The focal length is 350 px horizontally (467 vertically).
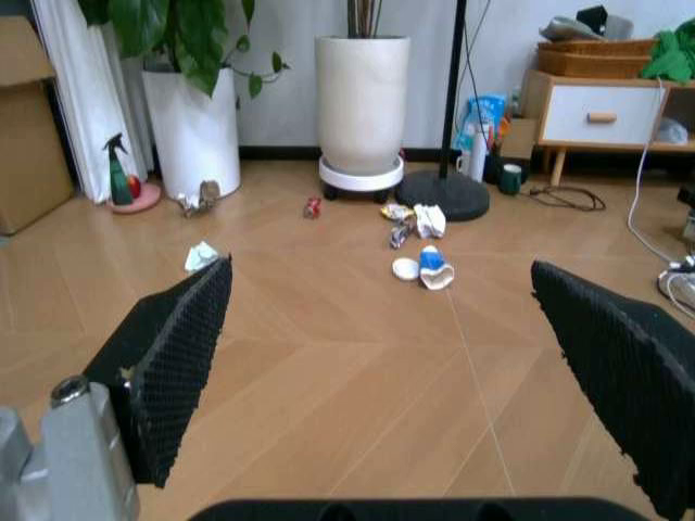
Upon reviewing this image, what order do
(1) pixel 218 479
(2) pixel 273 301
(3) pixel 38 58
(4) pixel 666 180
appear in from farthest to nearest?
(4) pixel 666 180
(3) pixel 38 58
(2) pixel 273 301
(1) pixel 218 479

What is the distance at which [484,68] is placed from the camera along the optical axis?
185.5 cm

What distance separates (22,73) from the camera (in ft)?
4.204

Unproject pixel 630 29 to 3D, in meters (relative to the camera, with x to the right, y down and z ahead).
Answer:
(1.266, -0.773, 1.540)

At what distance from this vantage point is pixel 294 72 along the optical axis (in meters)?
1.886

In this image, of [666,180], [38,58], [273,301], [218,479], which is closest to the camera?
[218,479]

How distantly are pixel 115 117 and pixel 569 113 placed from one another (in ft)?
6.662

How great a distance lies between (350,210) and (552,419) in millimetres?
989

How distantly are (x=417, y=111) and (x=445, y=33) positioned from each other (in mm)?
317

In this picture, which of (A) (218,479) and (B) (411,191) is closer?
(A) (218,479)

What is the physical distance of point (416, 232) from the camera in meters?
1.381

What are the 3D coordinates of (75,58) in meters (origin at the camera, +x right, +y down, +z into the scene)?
(-1.074, -0.608, 1.374)

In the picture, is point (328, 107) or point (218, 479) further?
point (328, 107)

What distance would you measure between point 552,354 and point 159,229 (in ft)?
4.576

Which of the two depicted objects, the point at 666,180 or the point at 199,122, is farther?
the point at 666,180

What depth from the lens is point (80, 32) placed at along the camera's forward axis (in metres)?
1.360

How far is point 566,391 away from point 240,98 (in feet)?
5.964

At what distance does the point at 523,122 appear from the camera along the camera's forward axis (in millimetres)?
1650

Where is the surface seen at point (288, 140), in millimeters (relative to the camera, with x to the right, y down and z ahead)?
(-327, -524, 2014)

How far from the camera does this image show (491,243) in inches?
52.35

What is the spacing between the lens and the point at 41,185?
4.699ft

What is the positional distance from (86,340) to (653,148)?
90.41 inches

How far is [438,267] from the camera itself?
1110 millimetres
